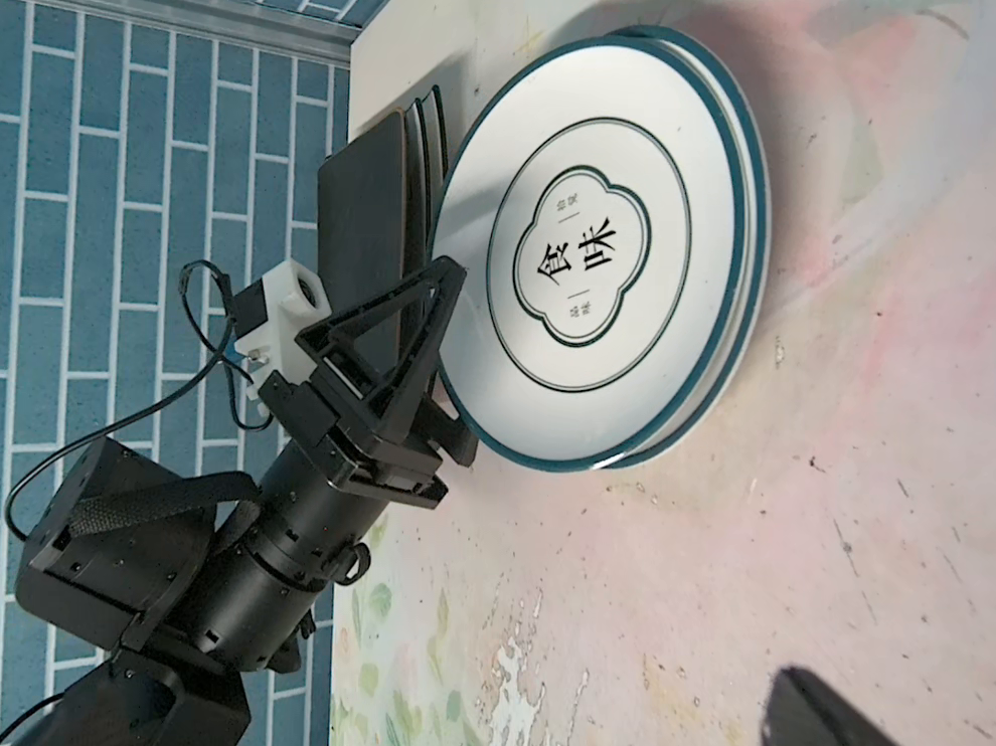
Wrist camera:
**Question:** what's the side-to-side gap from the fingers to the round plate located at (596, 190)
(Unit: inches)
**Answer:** Compared with the fingertips, the round plate located at (596, 190) sits off to the side by 3.1 inches to the right.

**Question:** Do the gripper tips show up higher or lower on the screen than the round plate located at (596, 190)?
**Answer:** In the photo, the gripper tips appear lower than the round plate located at (596, 190).

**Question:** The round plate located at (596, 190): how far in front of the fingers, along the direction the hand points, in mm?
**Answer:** For the fingertips to be even with the round plate located at (596, 190), the arm must advance 242 millimetres.

